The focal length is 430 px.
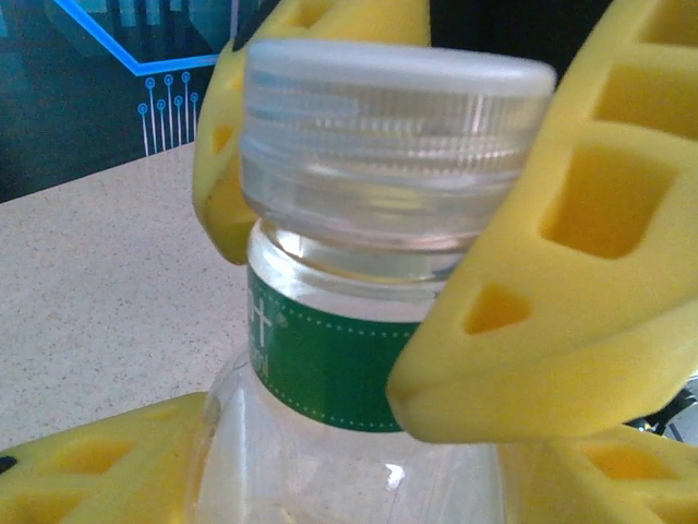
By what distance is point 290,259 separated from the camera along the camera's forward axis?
0.067 metres

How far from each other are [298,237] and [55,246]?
598mm

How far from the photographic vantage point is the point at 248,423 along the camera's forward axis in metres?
0.090

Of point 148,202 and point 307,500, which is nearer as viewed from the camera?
point 307,500

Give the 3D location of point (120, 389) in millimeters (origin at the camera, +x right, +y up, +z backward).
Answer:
(-223, -125, -411)

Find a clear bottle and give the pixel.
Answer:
(360, 371)

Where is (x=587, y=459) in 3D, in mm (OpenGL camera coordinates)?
(37, -30, -64)

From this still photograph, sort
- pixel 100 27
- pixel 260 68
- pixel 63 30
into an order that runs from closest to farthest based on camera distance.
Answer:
pixel 260 68 → pixel 63 30 → pixel 100 27

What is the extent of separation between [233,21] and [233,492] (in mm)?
855

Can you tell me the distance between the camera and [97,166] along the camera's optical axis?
67.2 centimetres

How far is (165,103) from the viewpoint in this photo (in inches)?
28.57

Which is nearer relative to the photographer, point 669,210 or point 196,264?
point 669,210

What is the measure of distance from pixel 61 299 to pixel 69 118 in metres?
0.286

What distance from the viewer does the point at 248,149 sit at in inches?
2.51

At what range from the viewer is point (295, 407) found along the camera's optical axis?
77 millimetres

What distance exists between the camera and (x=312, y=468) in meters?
0.088

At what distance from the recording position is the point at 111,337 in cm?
45.3

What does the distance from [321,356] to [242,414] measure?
1.24 inches
